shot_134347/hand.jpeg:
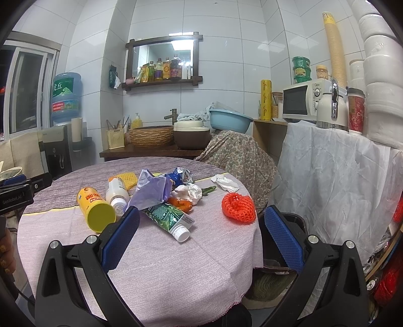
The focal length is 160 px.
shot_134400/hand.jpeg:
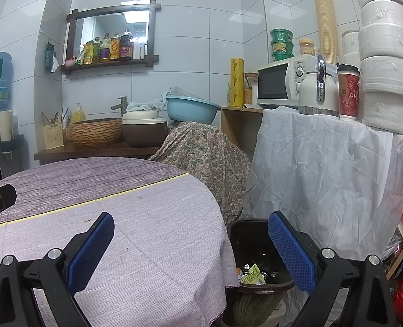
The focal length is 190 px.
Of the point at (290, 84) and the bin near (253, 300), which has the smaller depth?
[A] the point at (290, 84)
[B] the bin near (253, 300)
B
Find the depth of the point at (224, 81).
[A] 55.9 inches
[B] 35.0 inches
A
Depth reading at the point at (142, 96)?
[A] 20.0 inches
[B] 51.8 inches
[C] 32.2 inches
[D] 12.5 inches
B
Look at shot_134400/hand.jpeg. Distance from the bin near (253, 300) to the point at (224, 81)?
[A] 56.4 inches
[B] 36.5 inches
A
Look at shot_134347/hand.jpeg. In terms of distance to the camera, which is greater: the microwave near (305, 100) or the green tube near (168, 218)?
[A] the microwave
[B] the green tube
A
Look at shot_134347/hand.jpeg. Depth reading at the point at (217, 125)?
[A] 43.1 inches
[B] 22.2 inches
A
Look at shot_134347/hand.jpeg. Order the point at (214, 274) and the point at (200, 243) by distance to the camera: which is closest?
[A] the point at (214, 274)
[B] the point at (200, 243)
A
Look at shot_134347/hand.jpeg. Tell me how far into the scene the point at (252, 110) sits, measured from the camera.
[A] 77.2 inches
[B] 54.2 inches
B
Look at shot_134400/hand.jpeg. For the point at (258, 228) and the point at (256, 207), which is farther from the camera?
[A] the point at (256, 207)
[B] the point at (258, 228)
A
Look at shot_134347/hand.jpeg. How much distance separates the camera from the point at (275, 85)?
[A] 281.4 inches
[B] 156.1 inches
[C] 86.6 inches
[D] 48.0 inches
D
